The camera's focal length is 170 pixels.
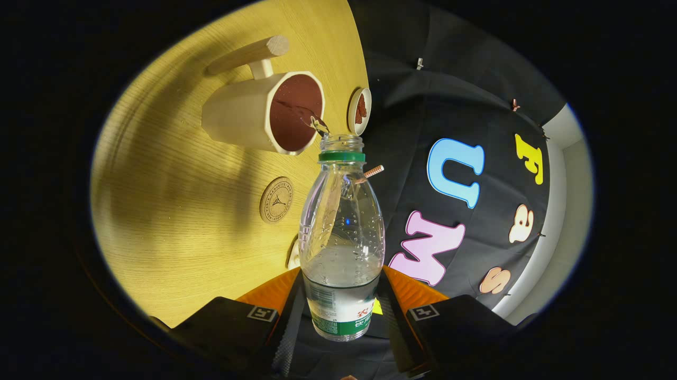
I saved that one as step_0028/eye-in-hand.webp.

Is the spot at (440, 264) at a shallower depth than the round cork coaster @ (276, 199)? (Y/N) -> N
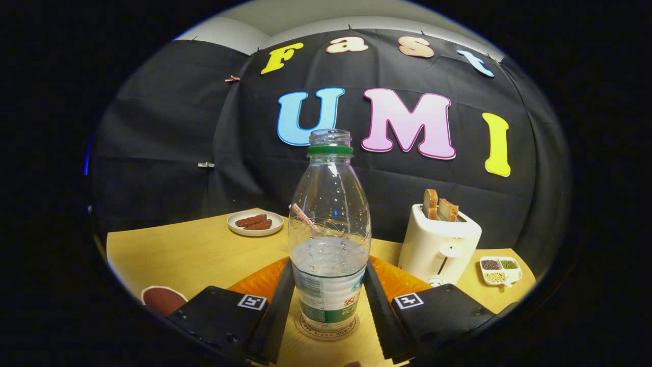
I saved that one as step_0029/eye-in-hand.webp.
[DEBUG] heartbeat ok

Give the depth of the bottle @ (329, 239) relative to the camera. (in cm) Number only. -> 9.6
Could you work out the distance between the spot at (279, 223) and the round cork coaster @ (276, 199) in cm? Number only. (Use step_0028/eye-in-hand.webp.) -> 5.6
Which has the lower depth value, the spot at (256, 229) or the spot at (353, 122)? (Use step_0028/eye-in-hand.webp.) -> spot at (256, 229)
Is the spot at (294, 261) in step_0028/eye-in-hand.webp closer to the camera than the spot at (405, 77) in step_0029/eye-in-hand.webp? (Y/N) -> Y
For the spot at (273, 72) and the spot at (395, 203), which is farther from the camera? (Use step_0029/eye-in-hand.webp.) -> spot at (273, 72)
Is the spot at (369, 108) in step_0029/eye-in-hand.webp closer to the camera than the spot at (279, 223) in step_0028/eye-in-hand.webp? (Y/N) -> N
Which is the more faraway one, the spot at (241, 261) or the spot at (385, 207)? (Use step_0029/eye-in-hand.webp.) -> spot at (385, 207)
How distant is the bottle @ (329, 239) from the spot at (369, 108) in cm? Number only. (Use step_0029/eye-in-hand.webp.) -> 58.1
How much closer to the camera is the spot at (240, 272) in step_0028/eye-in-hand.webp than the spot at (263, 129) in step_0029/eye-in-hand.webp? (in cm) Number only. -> 51.3
